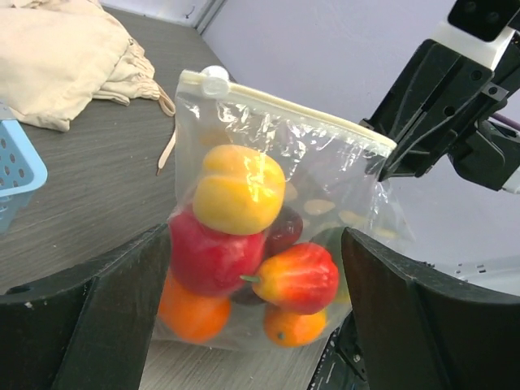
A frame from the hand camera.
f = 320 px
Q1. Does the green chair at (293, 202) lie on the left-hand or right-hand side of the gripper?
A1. I don't see any green chair in this image.

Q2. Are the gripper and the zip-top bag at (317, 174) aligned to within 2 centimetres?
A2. No.

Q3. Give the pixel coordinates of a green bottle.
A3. No green bottle in view, so I can't say.

